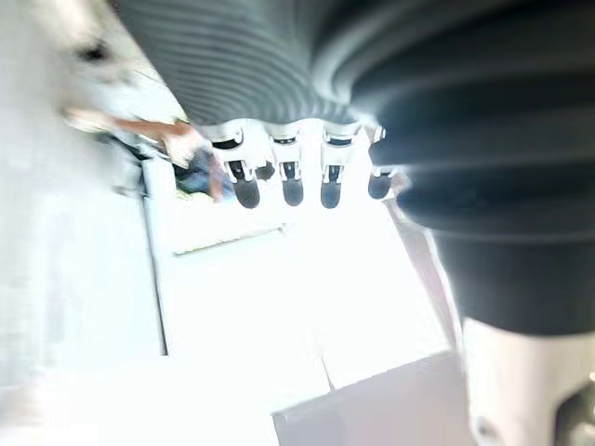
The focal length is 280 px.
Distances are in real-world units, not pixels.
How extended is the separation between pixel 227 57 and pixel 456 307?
0.409ft

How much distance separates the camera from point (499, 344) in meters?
0.113

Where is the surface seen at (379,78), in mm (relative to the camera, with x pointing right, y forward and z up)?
(17, 62, 34)

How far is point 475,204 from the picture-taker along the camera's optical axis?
0.280ft

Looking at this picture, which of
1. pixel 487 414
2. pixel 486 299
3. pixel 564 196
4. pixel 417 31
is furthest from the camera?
pixel 487 414

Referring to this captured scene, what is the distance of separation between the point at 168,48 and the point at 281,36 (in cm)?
2.9

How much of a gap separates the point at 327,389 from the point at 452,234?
181.2cm

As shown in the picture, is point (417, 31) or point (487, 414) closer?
point (417, 31)

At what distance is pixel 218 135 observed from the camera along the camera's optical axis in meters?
0.100

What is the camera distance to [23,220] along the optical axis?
88.1 centimetres

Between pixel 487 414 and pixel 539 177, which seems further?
pixel 487 414

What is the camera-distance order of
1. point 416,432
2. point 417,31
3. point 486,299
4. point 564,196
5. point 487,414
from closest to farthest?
point 417,31, point 564,196, point 486,299, point 487,414, point 416,432

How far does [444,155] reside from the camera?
67mm

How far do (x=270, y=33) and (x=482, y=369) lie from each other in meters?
0.151

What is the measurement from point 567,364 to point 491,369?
27 mm

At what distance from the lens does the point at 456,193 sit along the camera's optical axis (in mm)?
86

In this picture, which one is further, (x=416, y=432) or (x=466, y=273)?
(x=416, y=432)

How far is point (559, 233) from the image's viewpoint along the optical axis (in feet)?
0.253

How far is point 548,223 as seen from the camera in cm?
7.7

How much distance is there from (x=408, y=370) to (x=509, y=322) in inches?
73.78

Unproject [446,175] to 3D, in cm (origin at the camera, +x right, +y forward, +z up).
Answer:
(3.9, 7.8, 1.6)

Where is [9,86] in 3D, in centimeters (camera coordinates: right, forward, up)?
(-97.0, 90.5, 47.6)

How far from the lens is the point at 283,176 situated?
16.1cm
